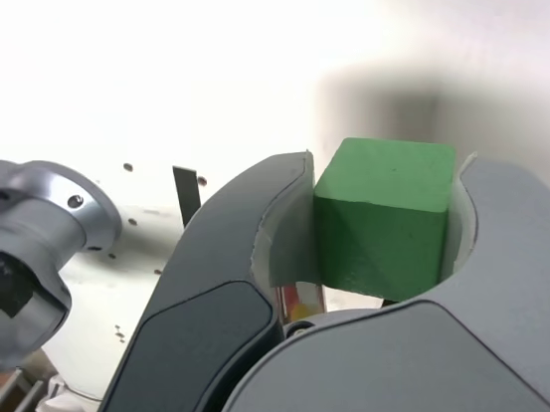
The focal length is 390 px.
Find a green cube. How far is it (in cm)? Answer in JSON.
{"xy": [383, 191], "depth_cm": 11.2}
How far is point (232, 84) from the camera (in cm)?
25.2
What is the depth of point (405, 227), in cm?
10.8
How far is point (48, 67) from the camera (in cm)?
27.2
